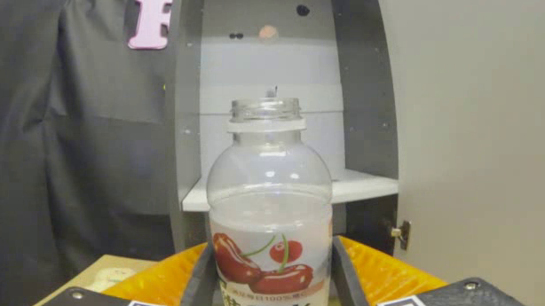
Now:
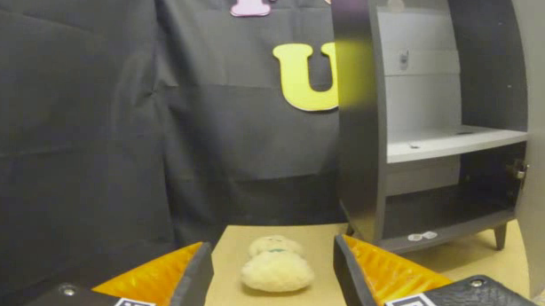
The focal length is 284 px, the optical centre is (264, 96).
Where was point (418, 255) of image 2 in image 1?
hidden
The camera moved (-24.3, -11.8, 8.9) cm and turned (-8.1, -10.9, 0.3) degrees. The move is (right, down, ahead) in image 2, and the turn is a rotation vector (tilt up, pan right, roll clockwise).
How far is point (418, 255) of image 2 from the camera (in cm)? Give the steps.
Same point in image 1: hidden, so can't triangulate
Estimated depth ≈ 51.1 cm
